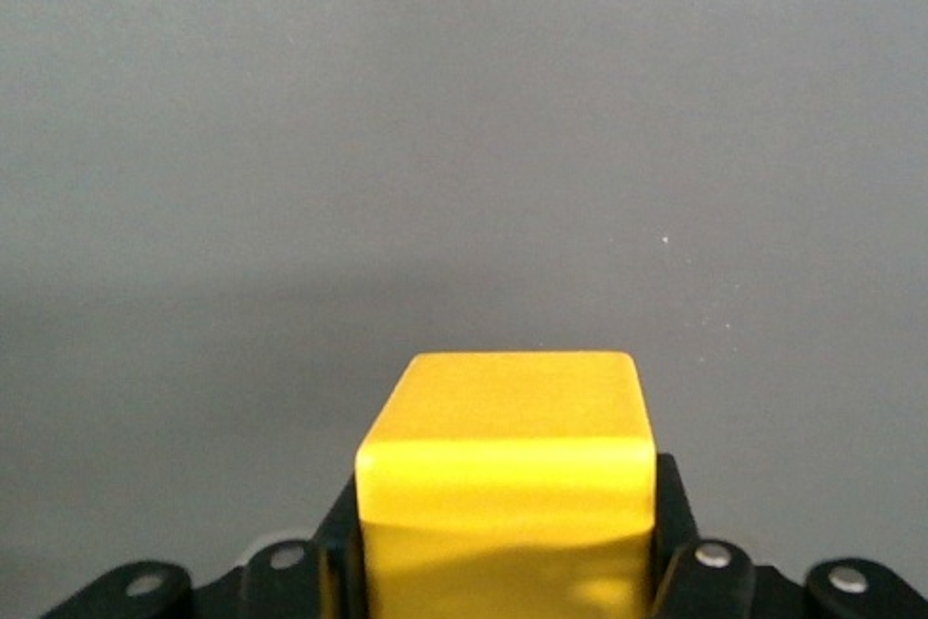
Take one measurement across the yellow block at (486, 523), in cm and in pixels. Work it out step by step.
Real size ≈ 4.6 cm
Opposite edges: (363, 523), (651, 523)
Size in pixels = 651 - 363 = 288 px
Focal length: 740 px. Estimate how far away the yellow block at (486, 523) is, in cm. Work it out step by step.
Distance = focal length * real size / size in pixels = 740 * 4.6 / 288 = 11.8 cm
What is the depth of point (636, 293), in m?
0.564
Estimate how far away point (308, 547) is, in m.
0.119
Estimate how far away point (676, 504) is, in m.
0.134
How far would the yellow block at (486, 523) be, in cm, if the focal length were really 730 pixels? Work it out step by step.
Distance = focal length * real size / size in pixels = 730 * 4.6 / 288 = 11.7 cm
